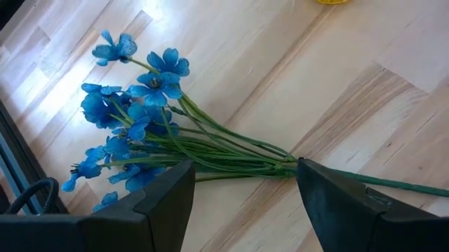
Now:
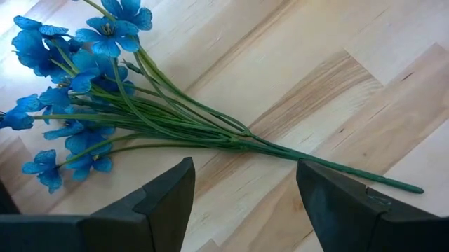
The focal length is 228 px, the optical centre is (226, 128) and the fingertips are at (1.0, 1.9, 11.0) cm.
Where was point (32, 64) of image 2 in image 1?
[95, 119]
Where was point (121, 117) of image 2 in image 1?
[171, 157]
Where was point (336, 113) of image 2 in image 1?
[380, 128]
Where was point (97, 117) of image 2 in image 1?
[150, 159]
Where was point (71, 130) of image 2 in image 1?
[130, 173]
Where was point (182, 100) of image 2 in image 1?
[223, 134]
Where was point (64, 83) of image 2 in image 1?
[122, 133]
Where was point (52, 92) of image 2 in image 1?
[114, 143]
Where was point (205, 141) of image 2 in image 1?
[251, 171]
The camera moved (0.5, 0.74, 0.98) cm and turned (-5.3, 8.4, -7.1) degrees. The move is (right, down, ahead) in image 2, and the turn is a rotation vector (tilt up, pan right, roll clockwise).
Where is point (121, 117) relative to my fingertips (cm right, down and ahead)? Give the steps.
Match in image 1: (171, 157)
Lens distortion: small
Corrected for the turn = (171, 157) rotated by (5.3, -8.4, 7.1) degrees = (133, 127)
Shift in x = 133 - 121 = 12 px
Pixels from centre = 133 - 226 = -93 px
Depth = (focal length * move right - pixels from centre * move ahead) / shift = (228 * 0.5 - (-93) * 0.98) / 12 = (114 - (-91.14)) / 12 = 205.14 / 12 = 17.1 cm
Right of the camera = (x - centre x) * depth / focal length = (121 - 226) * 17.1 / 228 = -7.9 cm
Down from the camera = (y - centre y) * depth / focal length = (117 - 128) * 17.1 / 228 = -0.8 cm
From the fingertips = (right, down, depth) - fingertips = (-7.9, -0.8, 17.1) - (1.0, 1.9, 11.0) = (-8.9, -2.7, 6.1) cm
Would closing now pinch that exact spot? no
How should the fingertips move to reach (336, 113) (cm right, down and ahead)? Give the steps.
Match in image 1: (380, 128)
Lens distortion: small
Corrected for the turn = (380, 128) rotated by (5.3, -8.4, 7.1) degrees = (336, 123)
Shift in y = 123 - 113 = 10 px
Pixels from centre = 123 - 128 = -5 px
Depth = (focal length * move down - pixels from centre * move ahead) / shift = (228 * 0.74 - (-5) * 0.98) / 10 = (168.72 - (-4.9)) / 10 = 173.62 / 10 = 17.4 cm
Right of the camera = (x - centre x) * depth / focal length = (336 - 226) * 17.4 / 228 = 8.4 cm
Down from the camera = (y - centre y) * depth / focal length = (113 - 128) * 17.4 / 228 = -1.1 cm
From the fingertips = (right, down, depth) - fingertips = (8.4, -1.1, 17.4) - (1.0, 1.9, 11.0) = (7.4, -3.0, 6.4) cm
Would closing now pinch that exact spot? no
